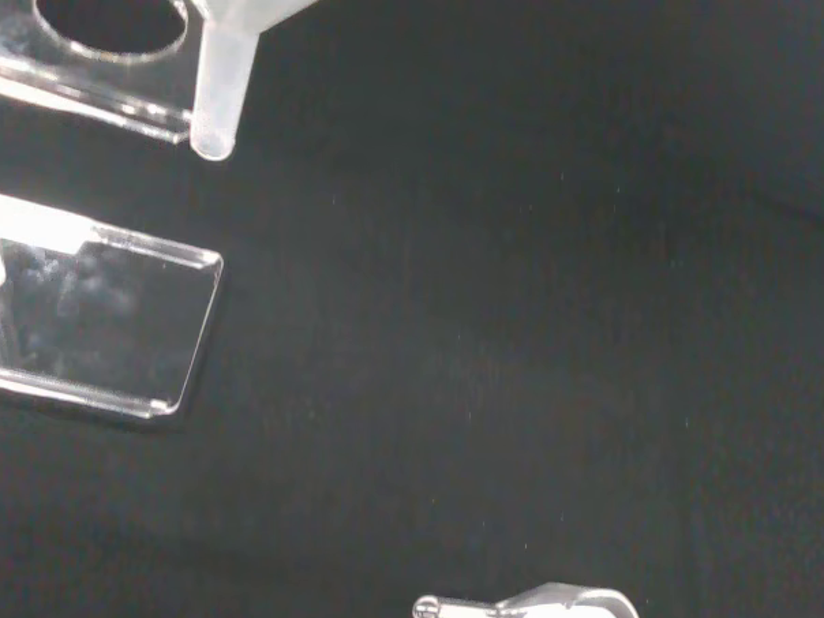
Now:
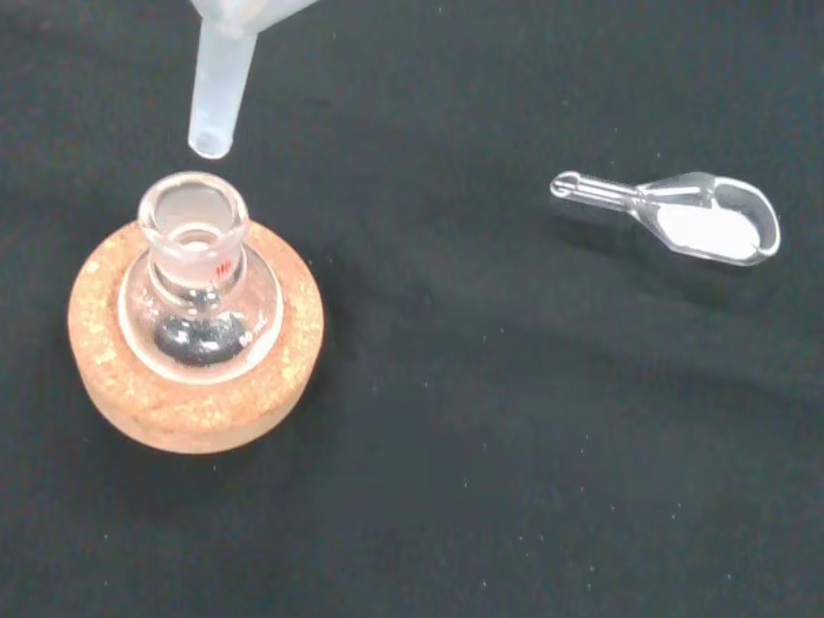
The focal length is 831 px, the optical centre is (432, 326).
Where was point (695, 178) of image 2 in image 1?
[553, 588]
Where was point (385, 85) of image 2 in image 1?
[248, 514]
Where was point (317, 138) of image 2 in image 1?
[174, 590]
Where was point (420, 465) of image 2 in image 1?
out of view
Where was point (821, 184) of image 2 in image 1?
[688, 556]
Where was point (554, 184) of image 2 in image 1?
[416, 610]
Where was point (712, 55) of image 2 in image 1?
[575, 425]
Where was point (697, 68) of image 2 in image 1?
[561, 443]
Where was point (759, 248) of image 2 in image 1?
out of view
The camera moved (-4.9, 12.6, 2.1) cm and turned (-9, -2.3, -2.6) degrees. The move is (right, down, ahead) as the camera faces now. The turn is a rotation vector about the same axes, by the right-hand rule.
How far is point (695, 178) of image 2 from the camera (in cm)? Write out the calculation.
In image 1: (553, 588)
Lens distortion: small
With the camera's turn undone = (553, 588) rotated by (9, 2.3, 2.6) degrees = (574, 457)
Parallax in y = 457 − 178 = 279 px
Pixels from centre = 457 − 326 = 131 px
Depth = (focal length × move down − pixels from centre × move ahead) ÷ parallax = (831 × 12.6 − 131 × 2.1) ÷ 279 = (10470.6 − 275.1) ÷ 279 = 10195.5 ÷ 279 = 36.5 cm
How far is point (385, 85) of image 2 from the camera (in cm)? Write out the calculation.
In image 1: (248, 514)
Lens distortion: small
With the camera's turn undone = (248, 514) rotated by (9, 2.3, 2.6) degrees = (281, 372)
Parallax in y = 372 − 85 = 287 px
Pixels from centre = 372 − 326 = 46 px
Depth = (focal length × move down − pixels from centre × move ahead) ÷ parallax = (831 × 12.6 − 46 × 2.1) ÷ 287 = (10470.6 − 96.6) ÷ 287 = 10374 ÷ 287 = 36.1 cm
